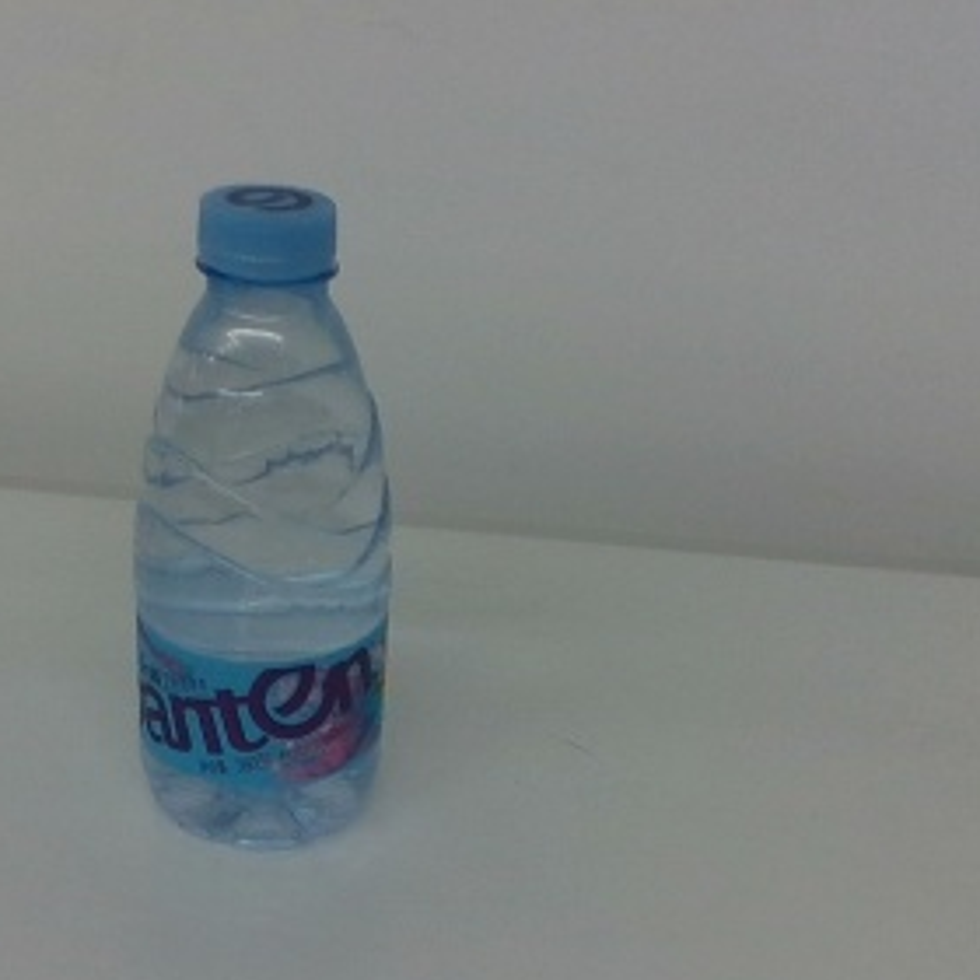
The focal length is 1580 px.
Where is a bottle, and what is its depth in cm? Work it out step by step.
Position in the image: (260, 519)
Opposite edges: (264, 187), (264, 845)
Apparent size = 845 - 187 = 658 px
Physical size: about 16.3 cm
Distance = focal length * physical size / apparent size = 1580 * 16.3 / 658 = 39.1 cm
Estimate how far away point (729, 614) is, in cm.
54.8
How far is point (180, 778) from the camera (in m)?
0.40
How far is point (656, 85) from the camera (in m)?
0.55
